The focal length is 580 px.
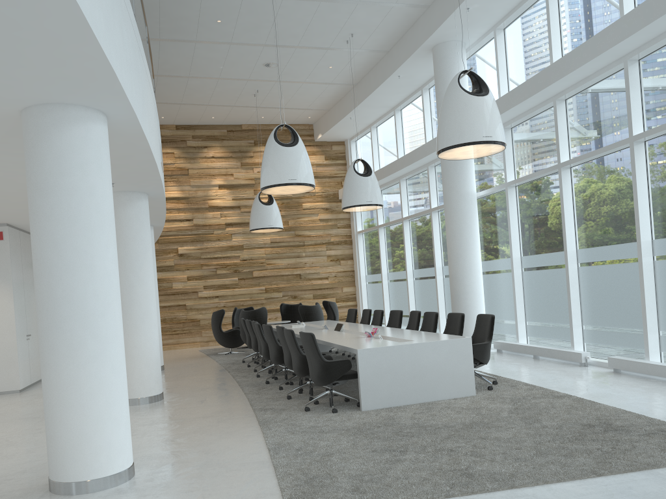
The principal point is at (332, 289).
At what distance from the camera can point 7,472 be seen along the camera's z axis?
17.5 feet

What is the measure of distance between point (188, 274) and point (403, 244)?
6488 mm

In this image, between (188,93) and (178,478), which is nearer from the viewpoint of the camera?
(178,478)

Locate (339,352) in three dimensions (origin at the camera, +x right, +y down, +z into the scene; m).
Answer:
(0.15, 1.43, 13.02)

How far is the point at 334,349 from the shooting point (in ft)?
45.3

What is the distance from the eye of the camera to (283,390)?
8596mm

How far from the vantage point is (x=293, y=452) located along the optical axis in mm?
5228

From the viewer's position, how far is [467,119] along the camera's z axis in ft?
23.1

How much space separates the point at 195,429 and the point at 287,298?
11.6 m

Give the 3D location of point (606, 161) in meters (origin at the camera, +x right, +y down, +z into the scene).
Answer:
(4.00, -1.88, 8.44)

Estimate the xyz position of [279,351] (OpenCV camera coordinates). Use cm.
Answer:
(-85, 98, 911)

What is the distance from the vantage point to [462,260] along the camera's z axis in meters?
11.4

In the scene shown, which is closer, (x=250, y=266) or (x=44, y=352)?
(x=44, y=352)

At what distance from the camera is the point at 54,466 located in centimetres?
460

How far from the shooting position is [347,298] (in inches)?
727

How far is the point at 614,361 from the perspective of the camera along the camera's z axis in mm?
8046

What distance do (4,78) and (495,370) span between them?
7514 millimetres

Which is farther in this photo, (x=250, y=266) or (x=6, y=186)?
(x=250, y=266)

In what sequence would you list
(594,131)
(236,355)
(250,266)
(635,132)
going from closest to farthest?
(635,132)
(594,131)
(236,355)
(250,266)

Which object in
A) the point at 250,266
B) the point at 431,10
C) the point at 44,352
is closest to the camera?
the point at 44,352

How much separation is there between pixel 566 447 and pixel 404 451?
1.35 m

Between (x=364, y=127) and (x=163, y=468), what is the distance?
45.0 feet

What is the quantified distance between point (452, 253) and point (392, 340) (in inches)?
163
